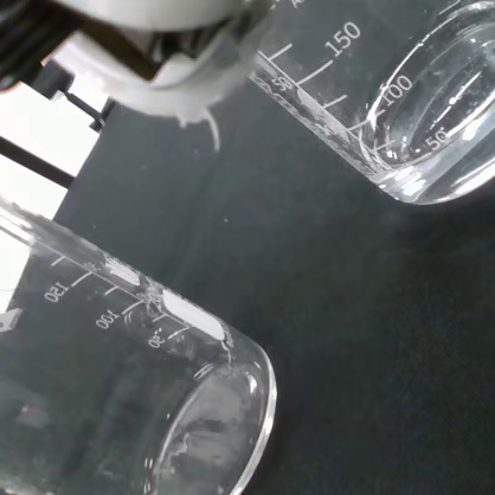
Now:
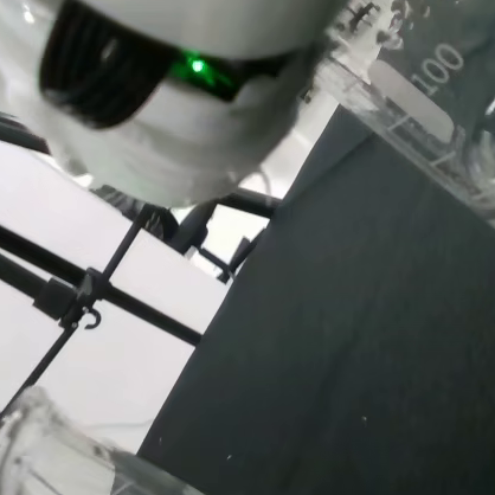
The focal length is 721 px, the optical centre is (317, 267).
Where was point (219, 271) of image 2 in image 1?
[91, 120]
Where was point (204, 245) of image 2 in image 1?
[71, 91]
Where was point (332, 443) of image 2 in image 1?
[199, 242]
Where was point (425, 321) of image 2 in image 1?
[276, 142]
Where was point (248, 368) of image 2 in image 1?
[125, 193]
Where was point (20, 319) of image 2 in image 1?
out of view
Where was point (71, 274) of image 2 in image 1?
out of view
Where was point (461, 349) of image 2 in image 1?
[300, 162]
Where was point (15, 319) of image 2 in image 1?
out of view
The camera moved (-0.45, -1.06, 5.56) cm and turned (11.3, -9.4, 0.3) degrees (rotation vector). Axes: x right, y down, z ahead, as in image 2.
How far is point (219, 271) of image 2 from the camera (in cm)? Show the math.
Same point in image 1: (91, 120)
Lens distortion: small
With the camera's turn undone = (91, 120) rotated by (-11.3, 9.4, -0.3) degrees = (219, 268)
Disparity in y = 268 − 271 = -3 px, too small to triangulate
Depth ≈ 317.4 cm
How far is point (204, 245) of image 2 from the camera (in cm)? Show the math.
Same point in image 1: (71, 91)
Lens distortion: small
With the camera's turn undone = (71, 91) rotated by (-11.3, 9.4, -0.3) degrees = (202, 242)
Disparity in y = 242 − 245 = -3 px, too small to triangulate
Depth ≈ 315.9 cm
